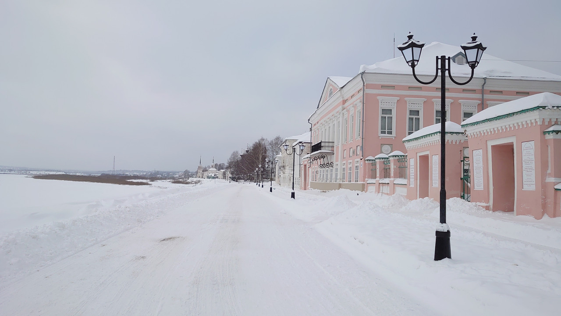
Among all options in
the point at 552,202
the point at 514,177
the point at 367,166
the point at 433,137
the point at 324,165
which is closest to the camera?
the point at 552,202

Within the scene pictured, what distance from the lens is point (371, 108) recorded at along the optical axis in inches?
1099

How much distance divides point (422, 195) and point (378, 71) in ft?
50.7

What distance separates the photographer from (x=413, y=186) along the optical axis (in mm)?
16141

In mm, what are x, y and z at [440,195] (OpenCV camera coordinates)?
(3271, 756, 6492)

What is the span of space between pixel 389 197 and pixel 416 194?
1.62 meters

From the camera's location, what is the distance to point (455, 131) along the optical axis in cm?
1330

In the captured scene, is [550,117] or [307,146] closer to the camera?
[550,117]

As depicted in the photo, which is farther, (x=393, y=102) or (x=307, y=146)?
(x=307, y=146)

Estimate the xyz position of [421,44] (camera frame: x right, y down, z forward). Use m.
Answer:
(3.13, -2.50, 7.05)

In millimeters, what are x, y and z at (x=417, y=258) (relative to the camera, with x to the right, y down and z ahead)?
(2671, 1947, 6180)

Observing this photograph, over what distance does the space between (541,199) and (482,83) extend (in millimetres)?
23392

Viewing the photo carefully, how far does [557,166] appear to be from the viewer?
8.55 meters

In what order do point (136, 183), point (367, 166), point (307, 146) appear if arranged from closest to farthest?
point (367, 166), point (136, 183), point (307, 146)

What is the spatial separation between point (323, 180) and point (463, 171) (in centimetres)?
2478

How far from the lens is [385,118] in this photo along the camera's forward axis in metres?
28.2

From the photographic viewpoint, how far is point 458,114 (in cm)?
2830

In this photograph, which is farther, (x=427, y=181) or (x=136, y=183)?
(x=136, y=183)

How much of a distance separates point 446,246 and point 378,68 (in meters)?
24.3

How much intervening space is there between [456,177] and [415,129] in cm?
1563

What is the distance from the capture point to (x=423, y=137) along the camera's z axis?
14758 mm

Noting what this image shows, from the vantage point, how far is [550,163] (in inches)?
341

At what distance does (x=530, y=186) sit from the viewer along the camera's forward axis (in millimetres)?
9188
